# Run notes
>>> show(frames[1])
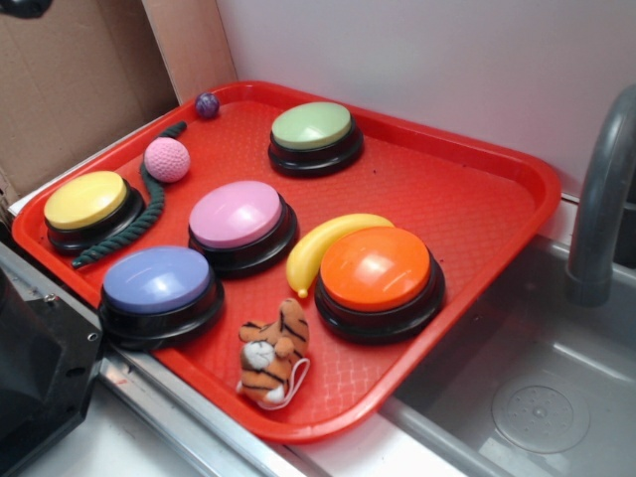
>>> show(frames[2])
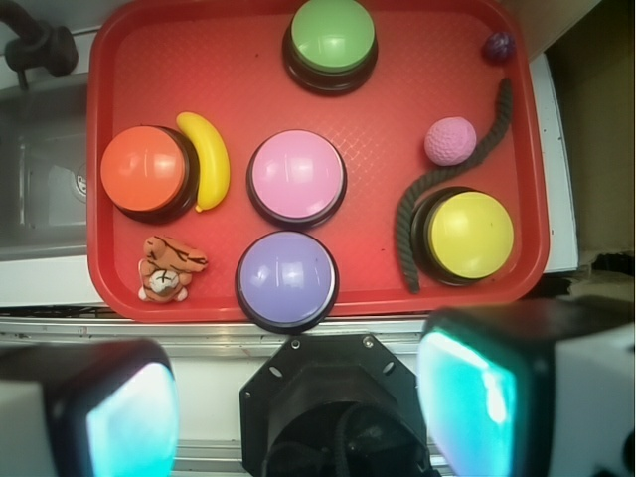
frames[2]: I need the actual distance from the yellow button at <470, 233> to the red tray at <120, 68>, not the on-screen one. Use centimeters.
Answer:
34.9 centimetres
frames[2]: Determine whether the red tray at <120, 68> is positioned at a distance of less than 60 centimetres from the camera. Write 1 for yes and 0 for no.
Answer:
1
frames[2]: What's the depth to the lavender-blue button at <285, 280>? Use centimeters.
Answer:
25.4 centimetres
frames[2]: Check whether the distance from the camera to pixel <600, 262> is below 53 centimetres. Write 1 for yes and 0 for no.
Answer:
1
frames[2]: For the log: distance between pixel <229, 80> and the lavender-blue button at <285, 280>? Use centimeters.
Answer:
19.3 centimetres
